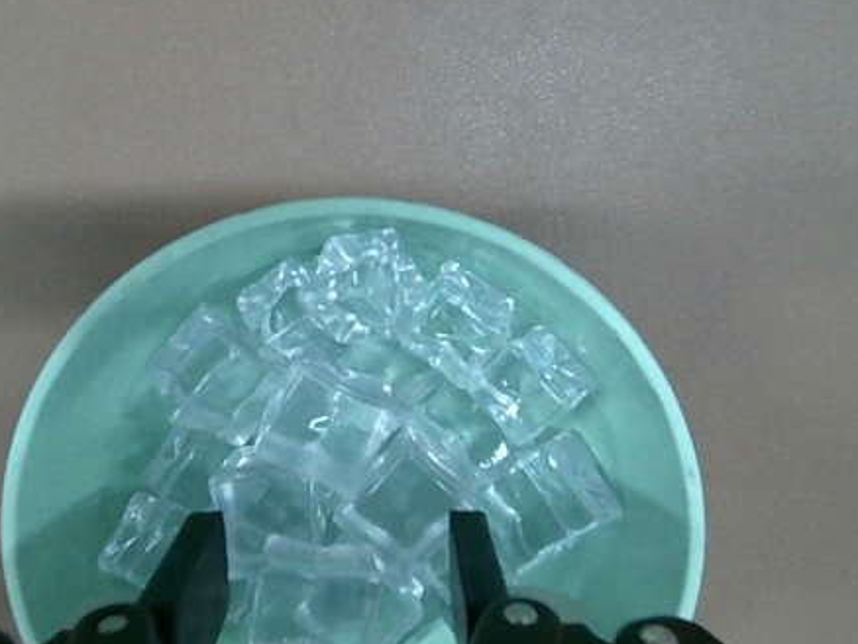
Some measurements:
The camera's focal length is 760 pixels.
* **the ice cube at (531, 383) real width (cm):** 2.2
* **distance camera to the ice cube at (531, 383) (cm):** 16.7
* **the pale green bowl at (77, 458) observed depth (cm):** 15.8
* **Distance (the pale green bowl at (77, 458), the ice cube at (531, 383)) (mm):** 98
